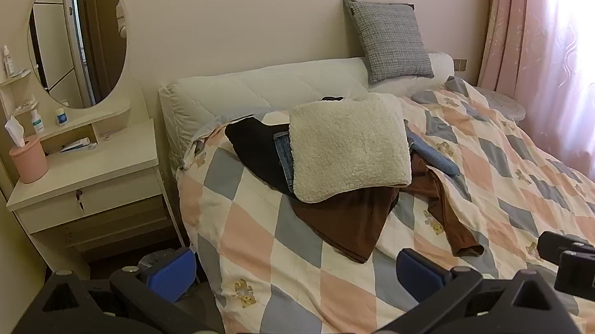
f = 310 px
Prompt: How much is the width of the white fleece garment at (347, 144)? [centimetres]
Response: About 28.5 cm.

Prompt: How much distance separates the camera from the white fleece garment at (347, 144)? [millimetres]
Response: 712 mm, roughly.

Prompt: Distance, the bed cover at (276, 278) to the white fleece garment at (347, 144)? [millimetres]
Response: It comes to 345 mm.

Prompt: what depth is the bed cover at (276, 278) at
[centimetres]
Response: The bed cover at (276, 278) sits about 65.1 cm away.

